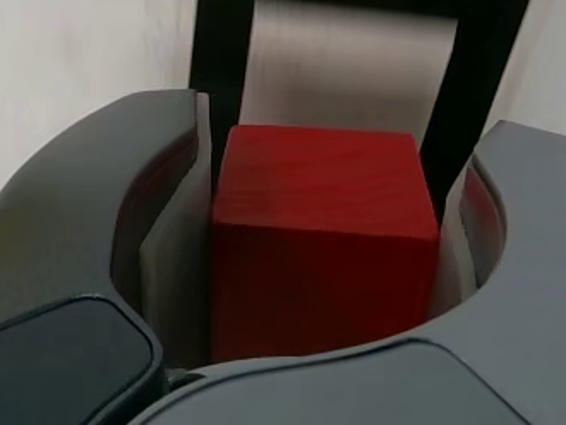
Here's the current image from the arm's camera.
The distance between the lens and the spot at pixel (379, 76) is 21.3 centimetres.
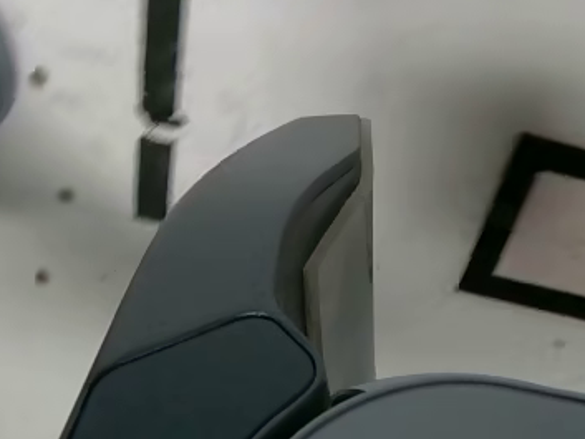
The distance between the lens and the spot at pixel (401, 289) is 37.5 centimetres.
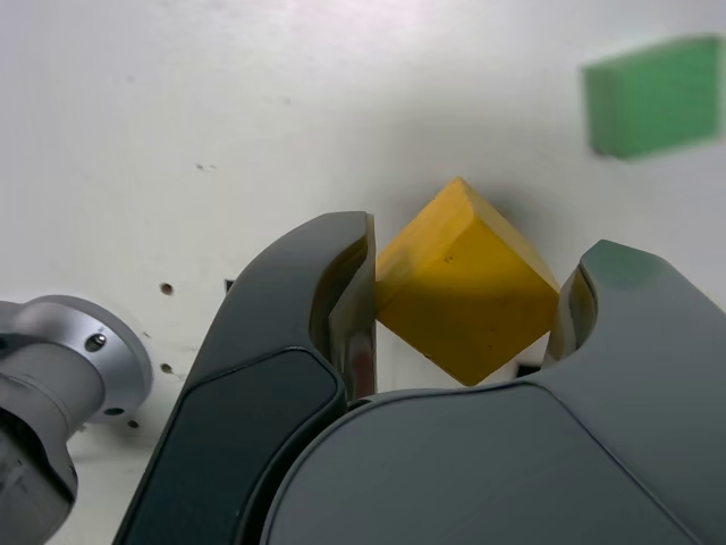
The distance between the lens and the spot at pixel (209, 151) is 23.9 centimetres.
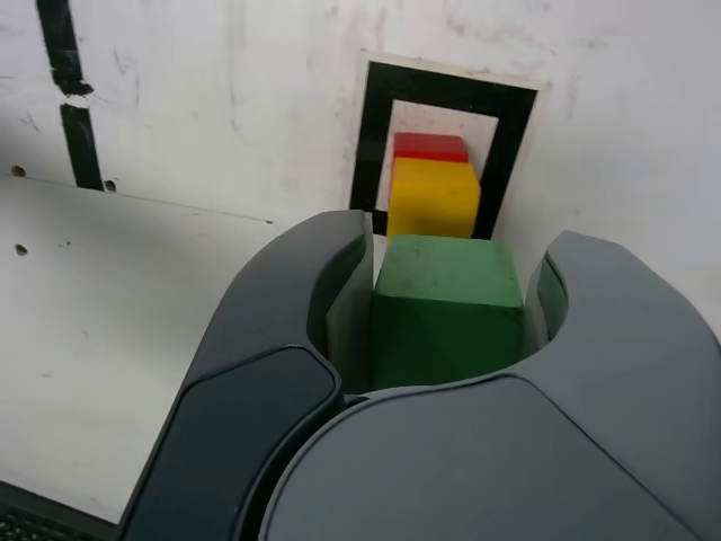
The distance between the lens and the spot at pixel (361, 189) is 28.6 centimetres.
